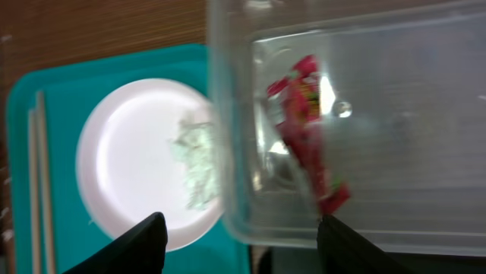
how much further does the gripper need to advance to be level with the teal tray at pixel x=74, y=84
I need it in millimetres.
Around 230 mm forward.
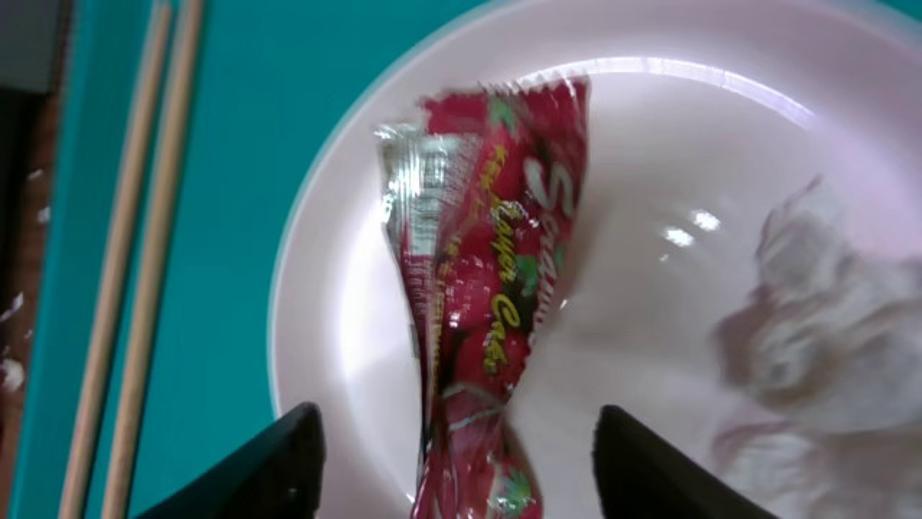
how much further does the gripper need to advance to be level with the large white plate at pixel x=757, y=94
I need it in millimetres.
Around 43 mm forward.
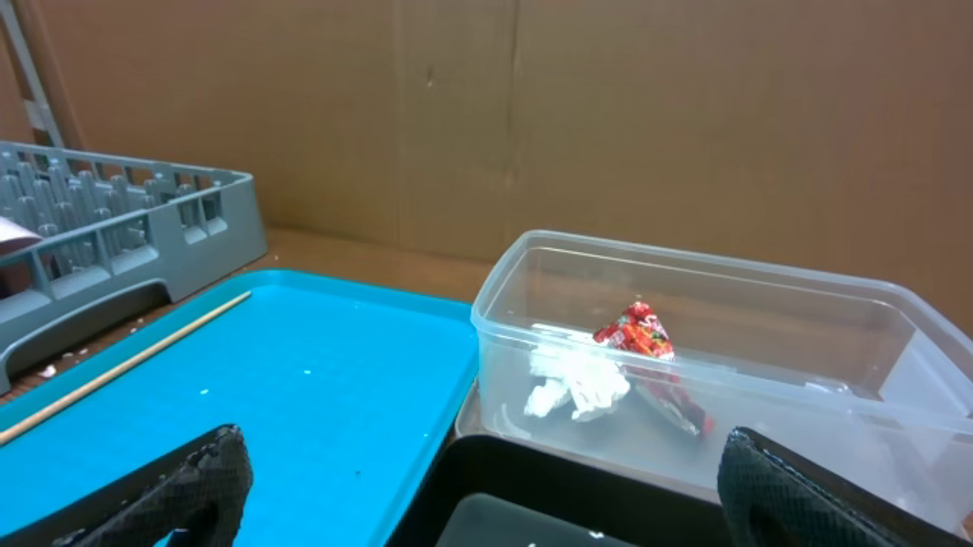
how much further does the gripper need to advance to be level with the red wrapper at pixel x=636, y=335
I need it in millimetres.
Around 289 mm forward.
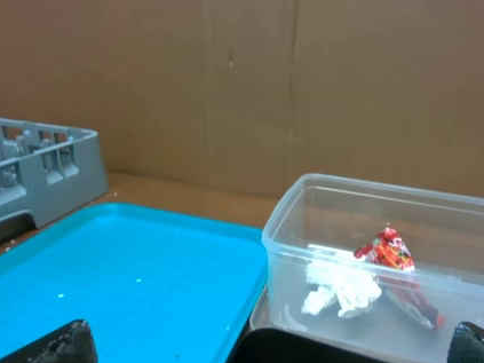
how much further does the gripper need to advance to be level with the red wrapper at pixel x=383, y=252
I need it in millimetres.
Around 293 mm forward.
